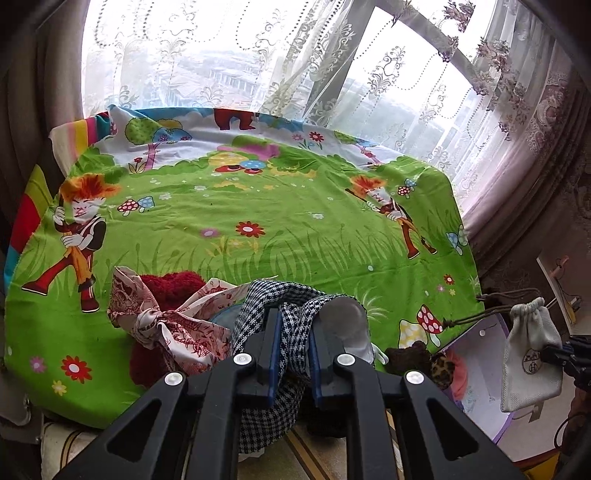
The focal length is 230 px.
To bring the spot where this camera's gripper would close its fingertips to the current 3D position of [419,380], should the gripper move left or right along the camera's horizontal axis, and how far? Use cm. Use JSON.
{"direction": "right", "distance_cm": 4.6}

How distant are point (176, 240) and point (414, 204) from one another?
0.51 meters

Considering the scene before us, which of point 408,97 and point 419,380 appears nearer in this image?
point 419,380

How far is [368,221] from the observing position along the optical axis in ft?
1.38

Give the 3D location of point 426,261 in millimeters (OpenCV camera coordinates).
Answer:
(271, 13, 398)

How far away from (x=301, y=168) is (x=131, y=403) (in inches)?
20.14

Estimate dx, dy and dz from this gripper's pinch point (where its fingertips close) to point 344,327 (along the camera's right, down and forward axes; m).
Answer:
(0.032, 0.009, 0.000)

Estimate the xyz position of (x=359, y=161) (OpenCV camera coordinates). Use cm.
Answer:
(19.6, -26.9, 59.6)

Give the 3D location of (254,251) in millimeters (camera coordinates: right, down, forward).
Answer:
(-48, -5, 297)

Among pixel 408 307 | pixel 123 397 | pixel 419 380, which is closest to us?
pixel 419 380

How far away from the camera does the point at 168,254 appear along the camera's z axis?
256mm

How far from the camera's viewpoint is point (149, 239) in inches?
10.23

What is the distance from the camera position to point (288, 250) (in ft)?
1.03

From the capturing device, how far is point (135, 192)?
307 millimetres

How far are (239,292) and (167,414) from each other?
0.484ft

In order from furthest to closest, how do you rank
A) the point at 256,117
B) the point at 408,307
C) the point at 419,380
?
the point at 256,117, the point at 408,307, the point at 419,380

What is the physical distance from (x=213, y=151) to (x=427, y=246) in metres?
0.52

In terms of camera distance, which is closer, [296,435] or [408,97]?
[296,435]

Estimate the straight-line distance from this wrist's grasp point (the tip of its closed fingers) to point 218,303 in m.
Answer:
0.08

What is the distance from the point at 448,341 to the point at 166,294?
1.284 ft

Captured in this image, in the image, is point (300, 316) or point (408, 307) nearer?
point (300, 316)

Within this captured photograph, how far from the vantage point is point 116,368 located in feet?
0.50

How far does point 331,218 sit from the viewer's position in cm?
39.4

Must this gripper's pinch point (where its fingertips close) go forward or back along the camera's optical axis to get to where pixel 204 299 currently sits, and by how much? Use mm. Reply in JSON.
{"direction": "forward", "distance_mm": 36}

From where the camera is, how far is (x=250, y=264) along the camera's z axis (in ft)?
0.93

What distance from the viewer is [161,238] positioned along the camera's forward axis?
0.877ft

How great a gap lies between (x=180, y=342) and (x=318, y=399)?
3.76 inches
